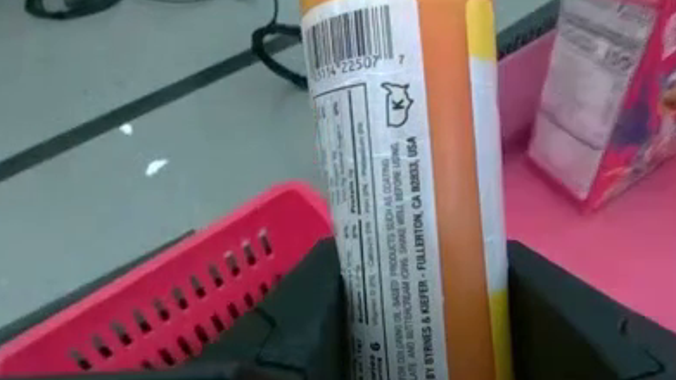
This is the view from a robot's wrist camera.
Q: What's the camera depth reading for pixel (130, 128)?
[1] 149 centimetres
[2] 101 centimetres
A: 1
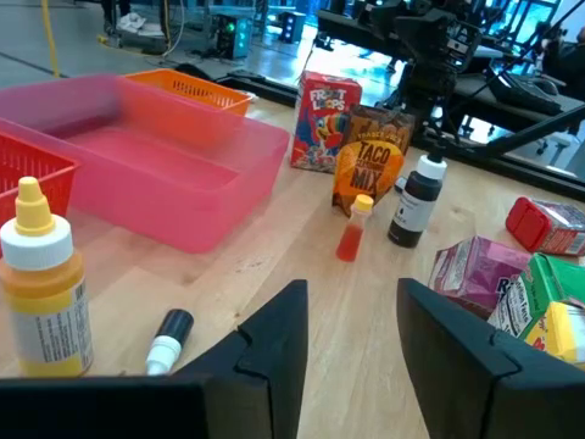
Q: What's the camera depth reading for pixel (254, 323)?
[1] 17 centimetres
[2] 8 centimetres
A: 2
